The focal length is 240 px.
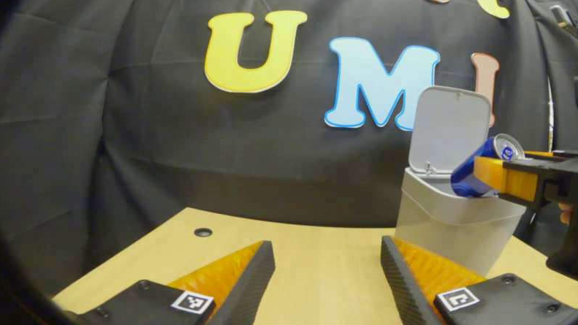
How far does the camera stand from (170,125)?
2.431 feet

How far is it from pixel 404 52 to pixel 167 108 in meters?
0.845

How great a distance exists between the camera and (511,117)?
626 mm

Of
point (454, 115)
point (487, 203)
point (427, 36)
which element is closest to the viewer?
point (487, 203)

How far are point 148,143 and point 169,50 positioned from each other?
38.8 cm

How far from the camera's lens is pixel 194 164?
0.773m

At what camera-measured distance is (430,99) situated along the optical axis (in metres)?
0.406

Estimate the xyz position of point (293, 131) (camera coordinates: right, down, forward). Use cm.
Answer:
(1.3, -11.1, 72.3)

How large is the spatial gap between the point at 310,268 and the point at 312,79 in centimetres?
62.1

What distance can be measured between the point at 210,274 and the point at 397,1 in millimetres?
958

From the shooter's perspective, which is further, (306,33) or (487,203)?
(306,33)

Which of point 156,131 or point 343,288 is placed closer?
point 343,288

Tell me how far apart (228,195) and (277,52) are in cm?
56.4

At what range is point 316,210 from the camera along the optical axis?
2.600ft

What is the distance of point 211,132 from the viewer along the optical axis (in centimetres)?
73.9

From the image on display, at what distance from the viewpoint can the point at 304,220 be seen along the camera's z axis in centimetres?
80.5

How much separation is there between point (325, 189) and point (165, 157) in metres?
0.586

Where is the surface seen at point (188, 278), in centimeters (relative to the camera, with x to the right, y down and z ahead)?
(-5.3, 6.8, 9.8)

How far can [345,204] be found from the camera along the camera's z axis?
2.565ft

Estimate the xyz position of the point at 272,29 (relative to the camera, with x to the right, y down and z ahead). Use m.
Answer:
(-0.072, -0.490, 0.653)

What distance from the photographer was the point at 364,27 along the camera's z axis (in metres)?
0.622

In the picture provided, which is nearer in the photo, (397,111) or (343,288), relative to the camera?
(343,288)

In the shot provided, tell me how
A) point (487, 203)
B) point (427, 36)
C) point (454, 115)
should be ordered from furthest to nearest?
point (427, 36) → point (454, 115) → point (487, 203)
